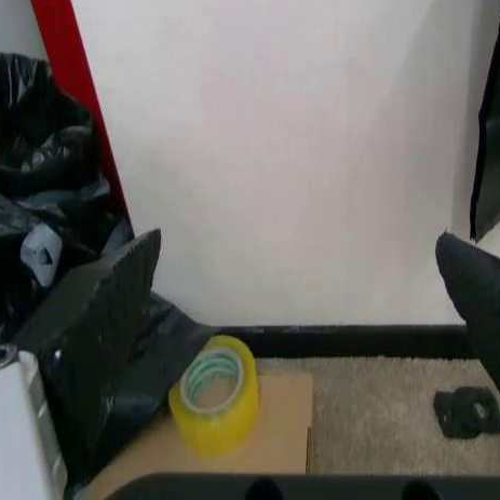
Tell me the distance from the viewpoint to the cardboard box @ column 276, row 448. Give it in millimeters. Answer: 449 millimeters.
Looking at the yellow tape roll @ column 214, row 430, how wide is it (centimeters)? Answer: 11.2 centimeters.
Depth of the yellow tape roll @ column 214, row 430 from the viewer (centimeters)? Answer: 44.3 centimeters.
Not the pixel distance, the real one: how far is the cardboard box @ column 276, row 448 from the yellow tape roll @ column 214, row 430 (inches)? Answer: 3.2 inches.
